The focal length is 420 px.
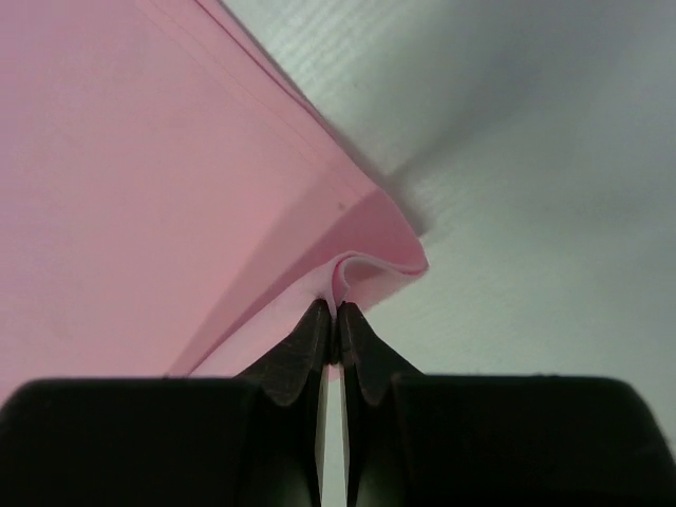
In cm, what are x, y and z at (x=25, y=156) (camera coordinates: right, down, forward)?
(-12.7, -3.9, 16.8)

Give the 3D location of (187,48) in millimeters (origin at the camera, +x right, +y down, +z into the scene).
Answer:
(-51, -70, 142)

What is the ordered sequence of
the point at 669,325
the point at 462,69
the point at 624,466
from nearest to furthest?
the point at 624,466
the point at 462,69
the point at 669,325

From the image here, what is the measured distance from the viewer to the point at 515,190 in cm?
17.2

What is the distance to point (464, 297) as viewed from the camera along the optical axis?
0.676 ft

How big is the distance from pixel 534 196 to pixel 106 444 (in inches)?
6.99

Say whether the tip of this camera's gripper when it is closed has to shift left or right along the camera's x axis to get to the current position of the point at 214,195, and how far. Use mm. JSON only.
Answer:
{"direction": "left", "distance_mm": 45}

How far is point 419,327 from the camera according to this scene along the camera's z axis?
221 millimetres

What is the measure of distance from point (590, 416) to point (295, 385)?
0.173 ft

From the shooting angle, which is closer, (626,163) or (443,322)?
(626,163)

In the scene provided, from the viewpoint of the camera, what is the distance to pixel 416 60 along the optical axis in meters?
0.152

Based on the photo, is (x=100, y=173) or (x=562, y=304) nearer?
(x=100, y=173)

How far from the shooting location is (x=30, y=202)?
17.7 centimetres

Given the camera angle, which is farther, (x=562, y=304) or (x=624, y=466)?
(x=562, y=304)

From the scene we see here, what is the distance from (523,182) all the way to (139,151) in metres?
0.153

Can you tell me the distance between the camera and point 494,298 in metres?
0.203

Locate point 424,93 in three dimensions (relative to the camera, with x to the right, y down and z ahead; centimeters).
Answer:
(3.4, -6.0, 15.8)

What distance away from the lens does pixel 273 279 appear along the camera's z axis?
0.183 m

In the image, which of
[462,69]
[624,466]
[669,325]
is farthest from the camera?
[669,325]

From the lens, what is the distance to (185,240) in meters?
0.175

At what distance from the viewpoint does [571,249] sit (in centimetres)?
18.3

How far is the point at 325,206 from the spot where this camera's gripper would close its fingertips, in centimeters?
3.8

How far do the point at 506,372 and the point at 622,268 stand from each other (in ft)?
0.269

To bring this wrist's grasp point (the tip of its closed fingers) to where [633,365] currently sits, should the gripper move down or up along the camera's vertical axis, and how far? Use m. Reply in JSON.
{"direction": "down", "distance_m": 0.040}

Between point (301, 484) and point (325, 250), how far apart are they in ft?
0.364

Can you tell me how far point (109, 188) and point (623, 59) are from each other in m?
0.197

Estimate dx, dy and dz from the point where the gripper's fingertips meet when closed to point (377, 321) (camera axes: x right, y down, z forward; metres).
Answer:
(0.025, 0.019, 0.075)
